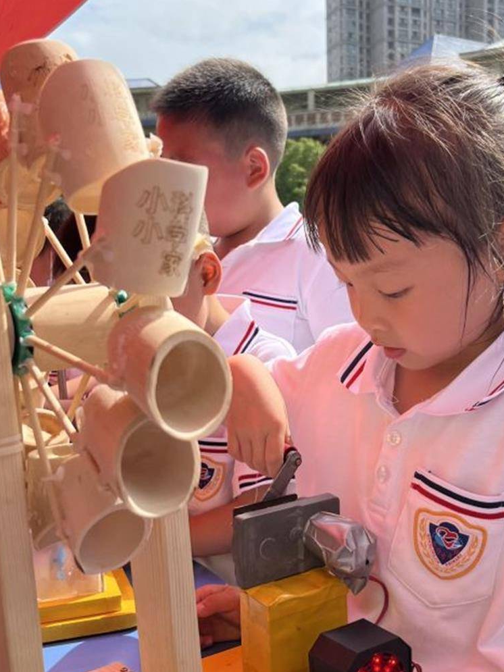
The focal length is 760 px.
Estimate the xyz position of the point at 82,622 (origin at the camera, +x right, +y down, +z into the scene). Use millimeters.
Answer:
(-217, 366, 963)

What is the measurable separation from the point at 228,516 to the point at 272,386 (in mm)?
269

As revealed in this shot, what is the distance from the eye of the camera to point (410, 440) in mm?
857

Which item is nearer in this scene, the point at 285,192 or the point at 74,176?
the point at 74,176

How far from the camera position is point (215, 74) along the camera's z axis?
6.17 ft

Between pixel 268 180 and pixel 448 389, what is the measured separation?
119cm

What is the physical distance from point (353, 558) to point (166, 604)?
8.9 inches

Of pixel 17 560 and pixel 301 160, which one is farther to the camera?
pixel 301 160

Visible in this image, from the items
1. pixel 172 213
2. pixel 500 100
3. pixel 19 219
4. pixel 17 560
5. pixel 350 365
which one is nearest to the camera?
pixel 172 213

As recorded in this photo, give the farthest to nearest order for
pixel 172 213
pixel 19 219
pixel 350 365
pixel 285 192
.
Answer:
pixel 285 192 > pixel 350 365 > pixel 19 219 > pixel 172 213

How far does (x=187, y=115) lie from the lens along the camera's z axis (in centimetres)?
183

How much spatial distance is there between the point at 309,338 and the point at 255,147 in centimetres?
47

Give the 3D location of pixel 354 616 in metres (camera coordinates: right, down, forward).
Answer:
(0.12, 0.33, 0.87)

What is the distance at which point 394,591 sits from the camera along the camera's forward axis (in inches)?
32.5

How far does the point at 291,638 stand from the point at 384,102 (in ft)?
1.82

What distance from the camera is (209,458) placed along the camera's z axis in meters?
1.20

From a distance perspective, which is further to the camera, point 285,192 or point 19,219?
point 285,192

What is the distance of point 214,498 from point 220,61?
4.02ft

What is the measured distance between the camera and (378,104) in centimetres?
80

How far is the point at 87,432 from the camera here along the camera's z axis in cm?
49

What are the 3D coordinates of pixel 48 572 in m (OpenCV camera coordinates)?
(-0.26, 0.31, 0.98)

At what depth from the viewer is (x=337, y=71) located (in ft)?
129

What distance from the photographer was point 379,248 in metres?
0.75
